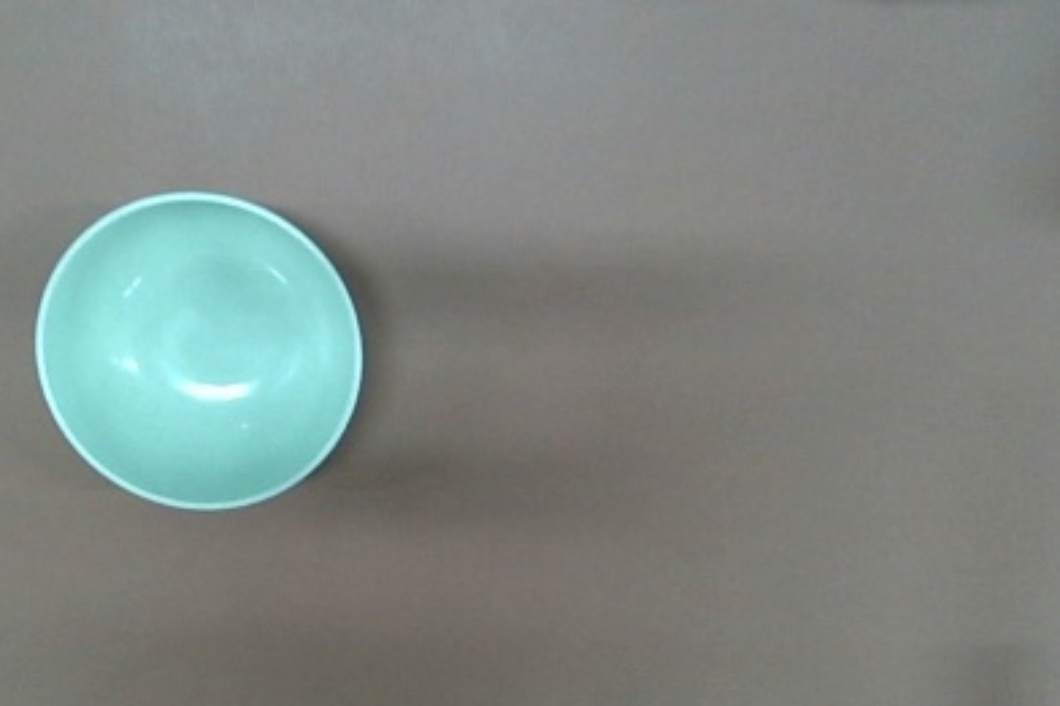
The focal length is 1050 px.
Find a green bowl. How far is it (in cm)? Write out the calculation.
Position in the image: (196, 323)
Opposite edges: (36, 351), (360, 351)
Size in pixels = 360 - 36 = 324 px
Real size ≈ 13.8 cm
Depth = focal length * real size / size in pixels = 1050 * 13.8 / 324 = 44.7 cm
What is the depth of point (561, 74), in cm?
45.3
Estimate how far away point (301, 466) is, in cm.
45.0
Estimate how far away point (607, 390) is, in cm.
49.1
